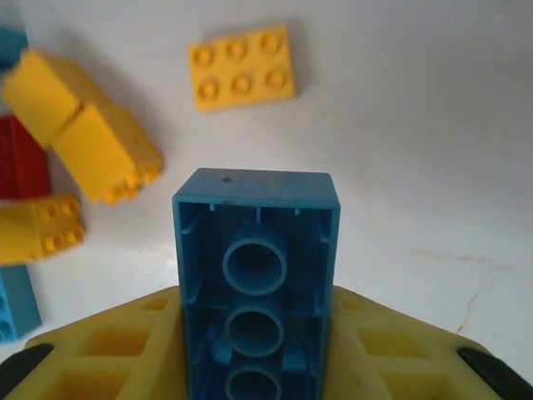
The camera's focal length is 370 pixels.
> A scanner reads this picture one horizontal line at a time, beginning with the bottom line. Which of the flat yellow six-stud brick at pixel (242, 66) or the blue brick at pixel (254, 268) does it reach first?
the blue brick
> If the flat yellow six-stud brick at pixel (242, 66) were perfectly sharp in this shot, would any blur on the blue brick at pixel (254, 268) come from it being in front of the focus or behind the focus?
in front of the focus
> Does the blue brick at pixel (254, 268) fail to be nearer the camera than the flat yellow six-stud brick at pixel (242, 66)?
no
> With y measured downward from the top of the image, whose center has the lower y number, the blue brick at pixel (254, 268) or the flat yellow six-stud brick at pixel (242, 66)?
the flat yellow six-stud brick
